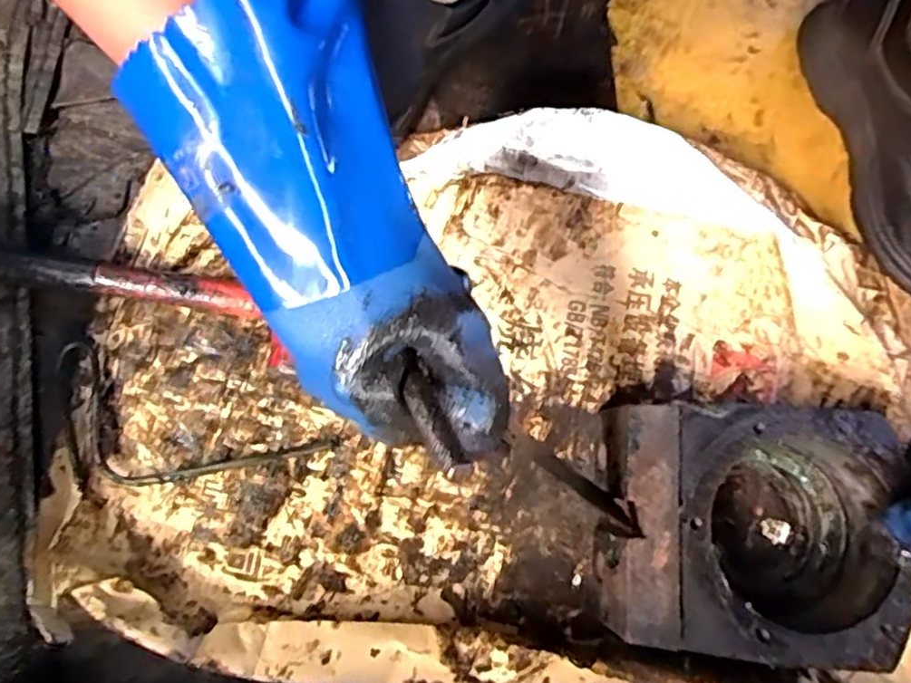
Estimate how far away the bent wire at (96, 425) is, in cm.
48.4
